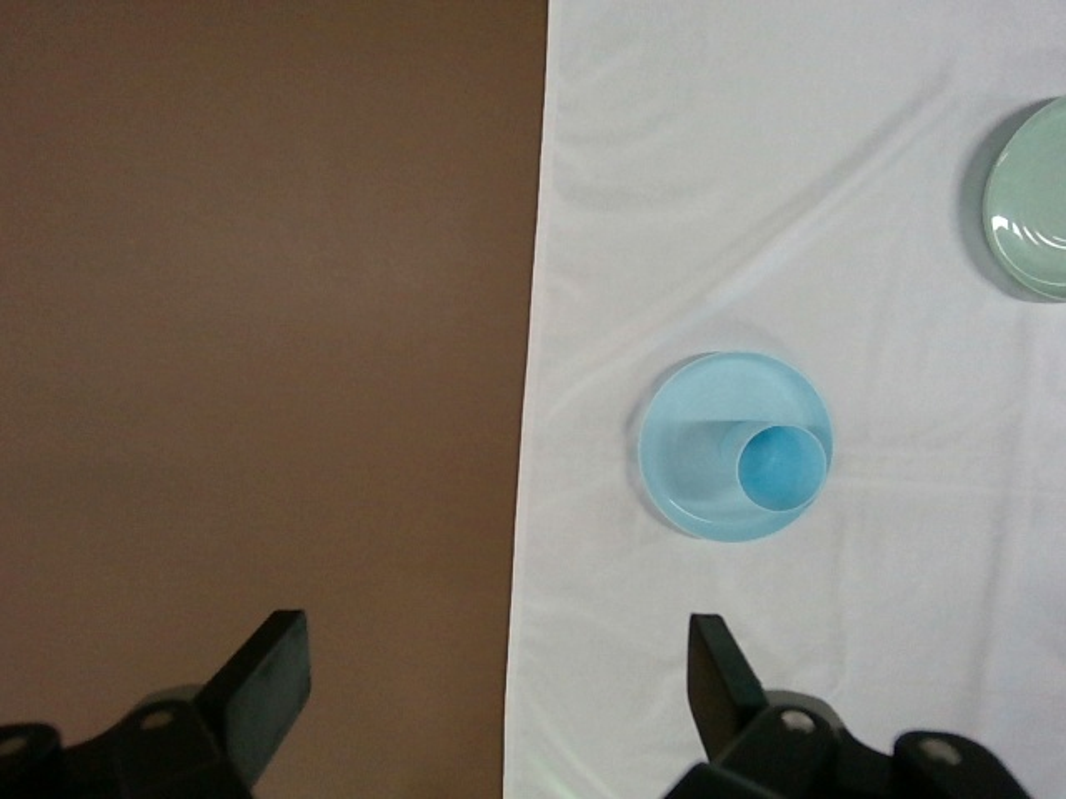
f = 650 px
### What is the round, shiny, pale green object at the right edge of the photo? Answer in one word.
Plate

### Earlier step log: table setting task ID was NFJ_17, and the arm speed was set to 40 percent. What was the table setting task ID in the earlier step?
The table setting task ID was NFJ_17.

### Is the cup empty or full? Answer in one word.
Empty

### What width must the gripper clear to close on the cup at pixel (x=783, y=468), in inches? Number only.
2.9

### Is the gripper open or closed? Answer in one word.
Open

